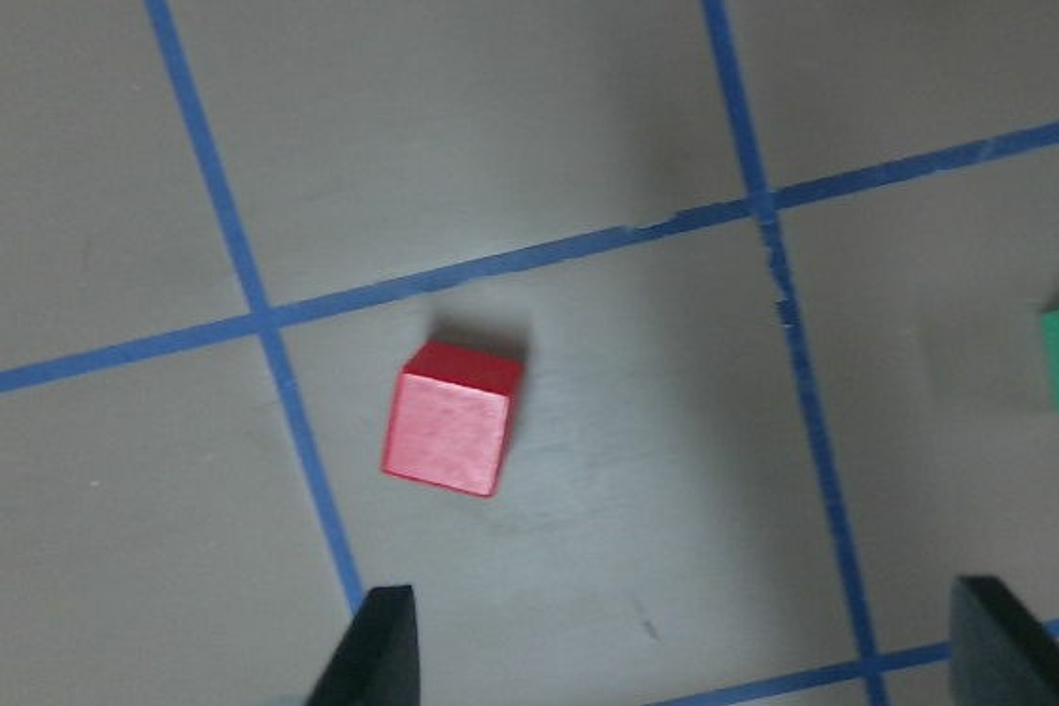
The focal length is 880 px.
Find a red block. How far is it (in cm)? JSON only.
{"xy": [455, 391], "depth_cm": 36.5}
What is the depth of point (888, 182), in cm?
40.0
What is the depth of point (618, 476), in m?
0.425
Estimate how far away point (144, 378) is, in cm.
41.7
